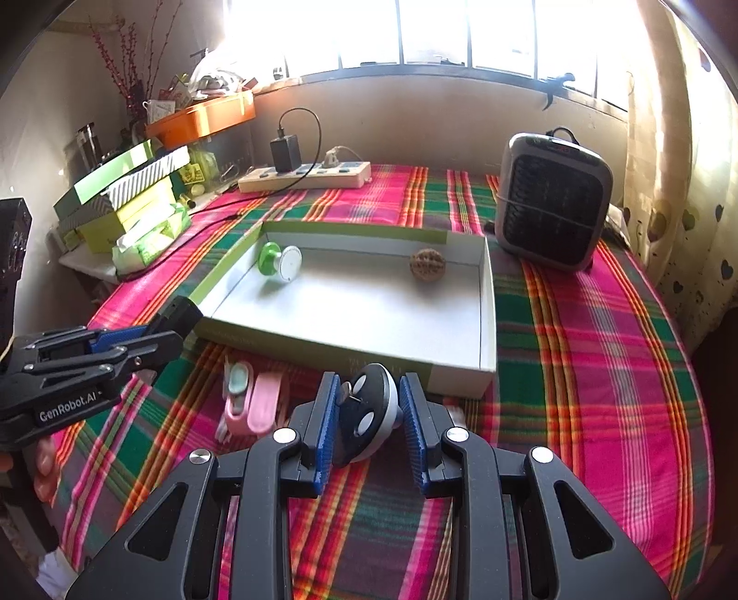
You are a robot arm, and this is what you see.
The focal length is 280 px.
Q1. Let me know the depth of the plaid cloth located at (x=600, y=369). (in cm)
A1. I'd say 16.8 cm.

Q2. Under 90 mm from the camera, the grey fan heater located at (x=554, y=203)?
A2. no

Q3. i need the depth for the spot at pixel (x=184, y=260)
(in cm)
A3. Maybe 32.8 cm.

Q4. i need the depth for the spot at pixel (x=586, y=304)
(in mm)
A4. That's 219 mm.

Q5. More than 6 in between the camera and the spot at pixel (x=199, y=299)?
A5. yes

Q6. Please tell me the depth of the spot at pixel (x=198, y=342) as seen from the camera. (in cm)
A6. The depth is 22.2 cm.

